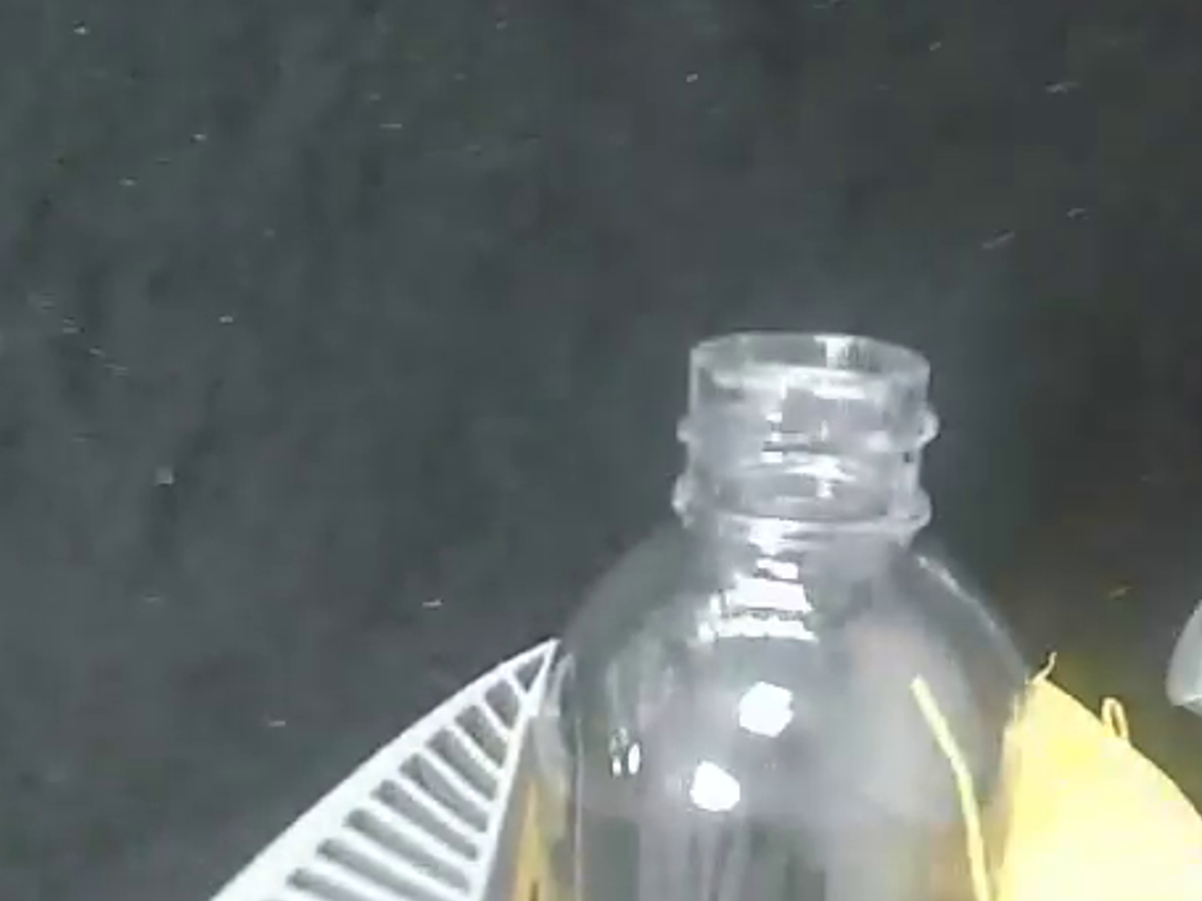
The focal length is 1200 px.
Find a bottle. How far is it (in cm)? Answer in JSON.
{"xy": [756, 849], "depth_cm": 9.8}
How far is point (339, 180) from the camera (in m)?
0.182
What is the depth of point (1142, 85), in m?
0.172
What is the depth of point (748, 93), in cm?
17.6
